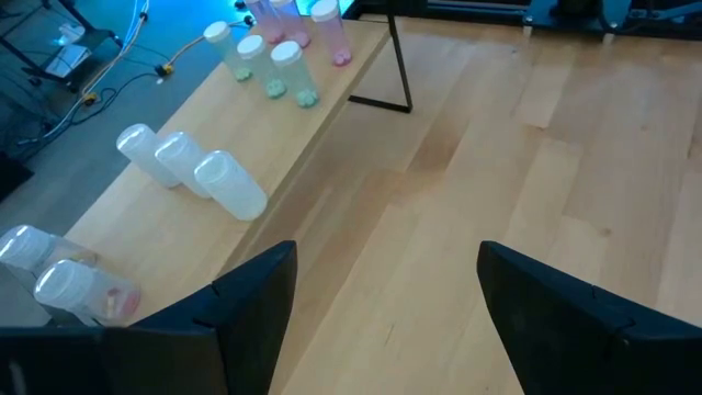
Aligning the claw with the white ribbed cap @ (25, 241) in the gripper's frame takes 0.277 m left and 0.073 m down.
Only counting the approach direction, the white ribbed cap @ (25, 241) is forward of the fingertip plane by 0.159 m.
